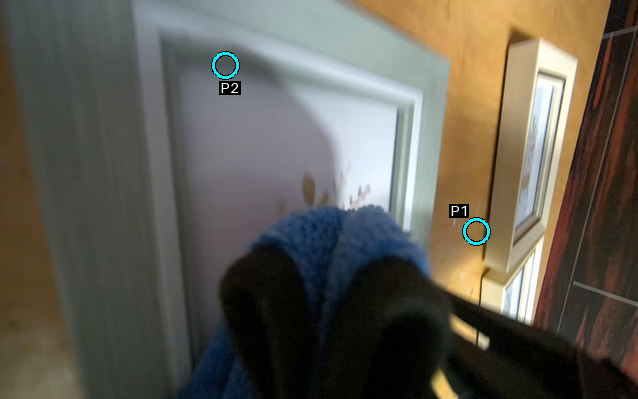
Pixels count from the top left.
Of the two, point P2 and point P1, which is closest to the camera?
Should be point P2.
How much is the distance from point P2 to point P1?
Somewhere around 25.1 cm.
